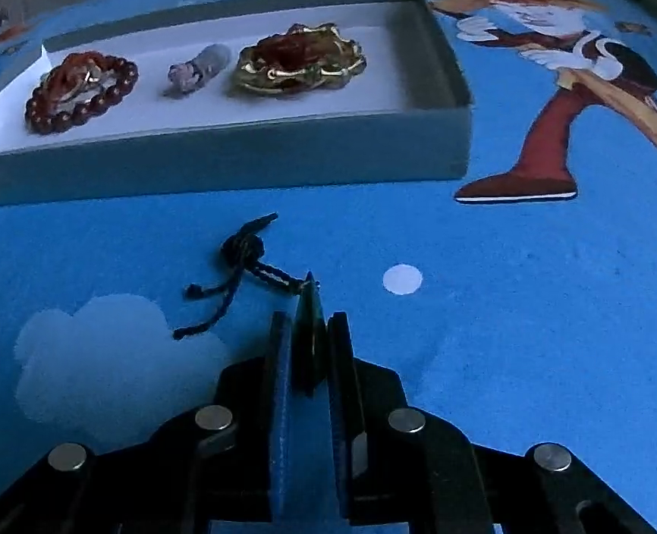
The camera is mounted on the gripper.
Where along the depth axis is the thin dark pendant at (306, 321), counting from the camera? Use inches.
It's about 4.7 in away.
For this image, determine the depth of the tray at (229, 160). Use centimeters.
The depth is 17.3 cm.
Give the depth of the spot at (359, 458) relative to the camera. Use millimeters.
Looks like 72 mm.
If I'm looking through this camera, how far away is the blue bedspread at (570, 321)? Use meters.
Maybe 0.132 m.
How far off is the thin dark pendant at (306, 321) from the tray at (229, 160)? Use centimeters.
Approximately 8.3 cm.
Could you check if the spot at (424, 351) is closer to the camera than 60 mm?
No.
